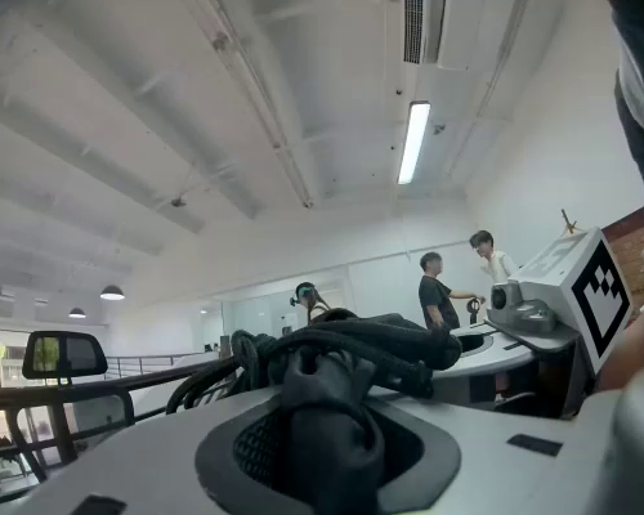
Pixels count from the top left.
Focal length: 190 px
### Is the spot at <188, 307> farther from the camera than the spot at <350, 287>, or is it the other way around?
The spot at <188, 307>.

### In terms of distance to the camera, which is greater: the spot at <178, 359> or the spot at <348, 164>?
The spot at <178, 359>.

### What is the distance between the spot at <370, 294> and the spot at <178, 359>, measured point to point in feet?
14.7 feet.

